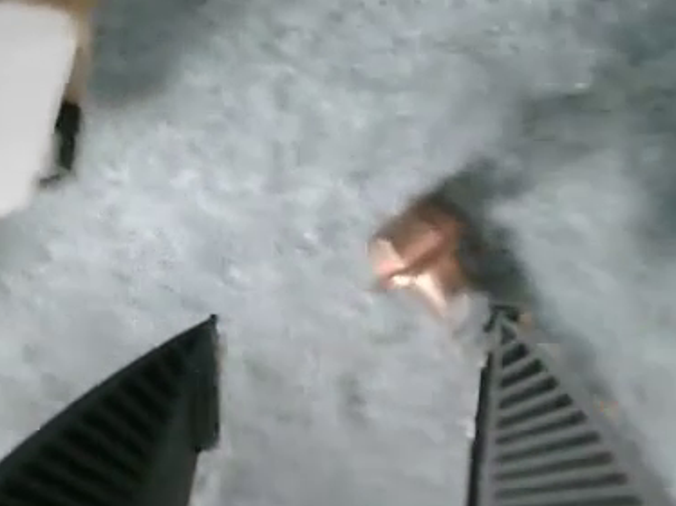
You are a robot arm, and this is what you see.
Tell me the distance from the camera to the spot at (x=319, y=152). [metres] 0.16 meters
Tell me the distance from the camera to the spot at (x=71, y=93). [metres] 0.18 meters
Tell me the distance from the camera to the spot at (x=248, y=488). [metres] 0.19 meters
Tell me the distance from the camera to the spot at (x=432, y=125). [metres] 0.16 meters
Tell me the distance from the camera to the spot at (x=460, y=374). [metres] 0.17 meters
